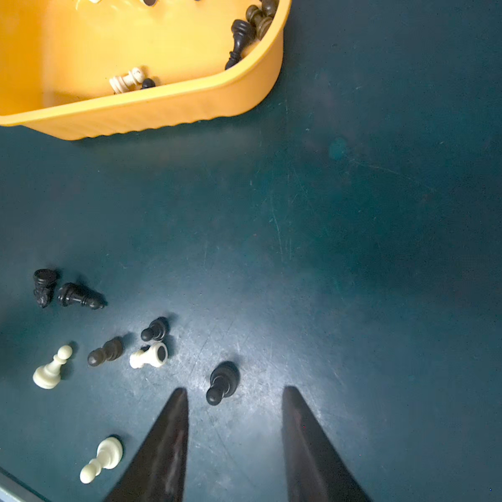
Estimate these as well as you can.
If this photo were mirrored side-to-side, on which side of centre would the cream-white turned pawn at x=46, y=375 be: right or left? Right.
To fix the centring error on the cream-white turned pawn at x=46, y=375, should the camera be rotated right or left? Left.
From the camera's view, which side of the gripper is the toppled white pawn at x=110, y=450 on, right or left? Left.
